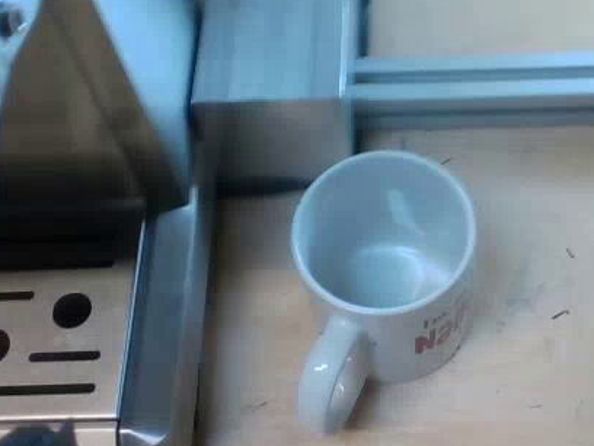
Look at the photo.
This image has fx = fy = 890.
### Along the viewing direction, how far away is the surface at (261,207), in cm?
51.1 cm

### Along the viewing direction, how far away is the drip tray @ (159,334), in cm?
42.2 cm

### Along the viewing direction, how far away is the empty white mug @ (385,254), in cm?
46.0 cm

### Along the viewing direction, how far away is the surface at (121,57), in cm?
36.3 cm

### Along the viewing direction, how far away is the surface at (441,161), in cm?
50.9 cm

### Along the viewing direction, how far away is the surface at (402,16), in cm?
56.8 cm

